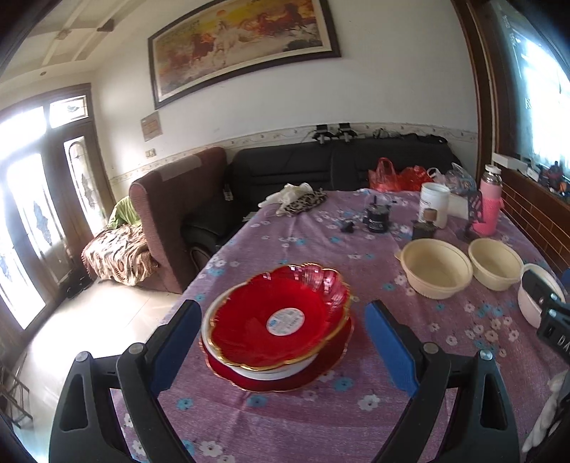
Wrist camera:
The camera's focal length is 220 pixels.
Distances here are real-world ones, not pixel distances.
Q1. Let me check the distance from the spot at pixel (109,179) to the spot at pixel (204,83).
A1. It comes to 2.08 m.

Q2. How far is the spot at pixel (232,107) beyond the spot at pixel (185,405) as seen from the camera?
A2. Something like 1.46 m.

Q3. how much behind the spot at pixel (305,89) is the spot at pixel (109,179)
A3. Looks like 0.91 m.

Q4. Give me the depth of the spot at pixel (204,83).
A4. 1.55 m.

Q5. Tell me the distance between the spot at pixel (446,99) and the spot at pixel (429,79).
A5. Around 0.22 m, point to point.

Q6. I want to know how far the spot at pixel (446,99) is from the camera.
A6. It's roughly 1.15 m from the lens.

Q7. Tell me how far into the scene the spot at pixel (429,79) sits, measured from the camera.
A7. Estimated at 1.12 m.

